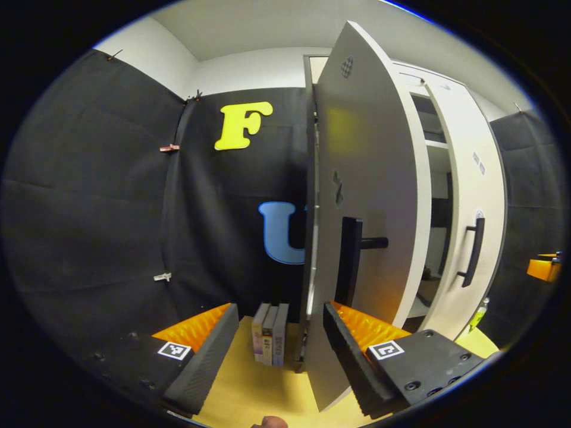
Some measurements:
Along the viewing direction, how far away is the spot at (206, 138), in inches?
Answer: roughly 33.6 in
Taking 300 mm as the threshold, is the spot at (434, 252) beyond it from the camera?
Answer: yes
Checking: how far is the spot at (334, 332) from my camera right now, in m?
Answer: roughly 0.100 m
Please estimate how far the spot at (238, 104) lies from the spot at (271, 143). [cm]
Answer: roughly 34.3 cm
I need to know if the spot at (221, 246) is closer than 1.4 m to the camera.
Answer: yes
